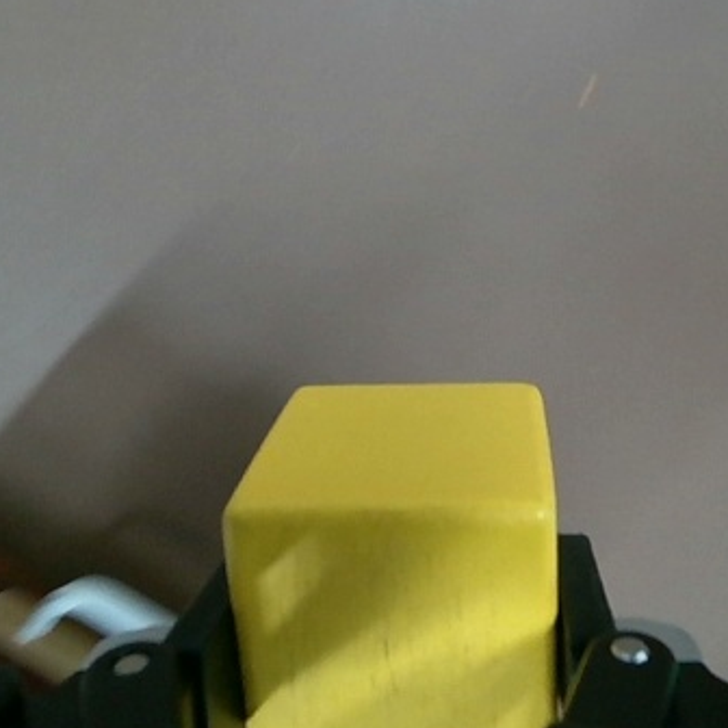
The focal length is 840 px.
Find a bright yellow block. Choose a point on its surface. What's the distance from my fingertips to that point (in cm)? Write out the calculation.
Where the fingertips would meet: at (409, 575), depth ≈ 16.4 cm
Bright yellow block: at (388, 516), depth ≈ 11.6 cm
Ahead = object depth - fingertip depth = 11.6 - 16.4 = -4.8 cm
Right of the fingertips ≈ 0.0 cm
Down from the fingertips ≈ -2.6 cm
Straight-line distance = √(ahead² + right² + down²) = √((-4.8)² + 0.0² + (-2.6)²) = 5.5 cm
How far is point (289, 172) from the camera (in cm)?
47.4
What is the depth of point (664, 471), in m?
0.552
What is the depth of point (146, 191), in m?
0.467
